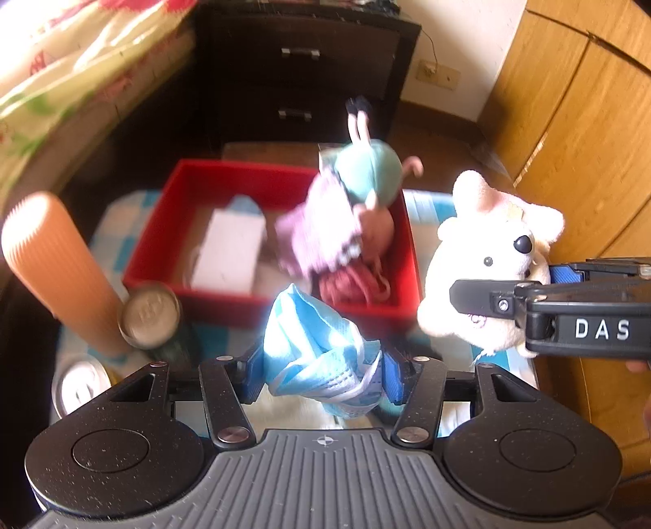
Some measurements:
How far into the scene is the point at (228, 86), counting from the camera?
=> Estimated at 67.9 cm.
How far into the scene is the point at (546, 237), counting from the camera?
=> Estimated at 15.2 cm.
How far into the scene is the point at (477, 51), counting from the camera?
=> Estimated at 81.2 cm.
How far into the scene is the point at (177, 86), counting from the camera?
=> Estimated at 56.2 cm.
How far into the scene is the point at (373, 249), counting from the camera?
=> Estimated at 33.0 cm.
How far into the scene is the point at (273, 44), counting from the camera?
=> Estimated at 57.8 cm.
